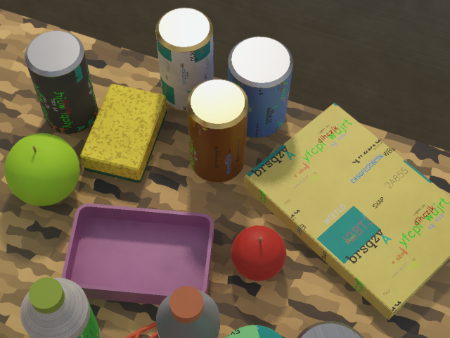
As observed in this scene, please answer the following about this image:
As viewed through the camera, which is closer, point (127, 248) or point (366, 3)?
point (127, 248)

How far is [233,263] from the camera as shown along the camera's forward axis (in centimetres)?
79.4

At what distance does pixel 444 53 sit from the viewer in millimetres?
1265

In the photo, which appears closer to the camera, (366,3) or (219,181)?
(219,181)

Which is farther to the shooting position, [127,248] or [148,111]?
[148,111]

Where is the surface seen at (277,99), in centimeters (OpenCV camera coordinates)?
(6.0, -8.0, 84.8)

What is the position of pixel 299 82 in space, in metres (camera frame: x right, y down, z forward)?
(0.149, -0.173, 1.479)

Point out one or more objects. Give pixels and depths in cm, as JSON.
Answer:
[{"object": "sponge", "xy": [124, 133], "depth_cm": 87.4}, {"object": "bottle", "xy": [188, 315], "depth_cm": 64.4}]

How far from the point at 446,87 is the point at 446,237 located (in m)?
0.581

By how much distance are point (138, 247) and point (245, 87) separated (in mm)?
216

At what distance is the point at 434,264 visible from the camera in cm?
80.2

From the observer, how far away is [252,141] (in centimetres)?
90.9

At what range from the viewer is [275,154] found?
0.871 meters

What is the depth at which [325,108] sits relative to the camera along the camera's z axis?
1515 millimetres

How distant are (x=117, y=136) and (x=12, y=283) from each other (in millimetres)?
205

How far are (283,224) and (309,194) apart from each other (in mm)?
45

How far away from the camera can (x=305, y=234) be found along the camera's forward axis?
82.5 centimetres

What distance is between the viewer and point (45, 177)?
31.58 inches
